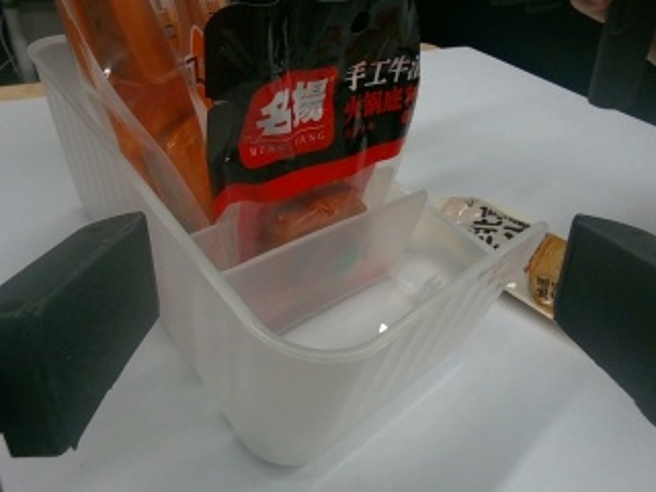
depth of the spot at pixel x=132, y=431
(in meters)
0.175 m, roughly.
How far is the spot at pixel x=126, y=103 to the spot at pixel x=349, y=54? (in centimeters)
I get 8.2 cm.
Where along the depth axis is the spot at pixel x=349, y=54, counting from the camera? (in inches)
Depth: 6.0 in.
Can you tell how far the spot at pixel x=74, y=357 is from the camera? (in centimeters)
6.6 cm from the camera.
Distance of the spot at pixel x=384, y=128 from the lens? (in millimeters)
Around 189 mm.
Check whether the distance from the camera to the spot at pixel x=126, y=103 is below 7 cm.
no
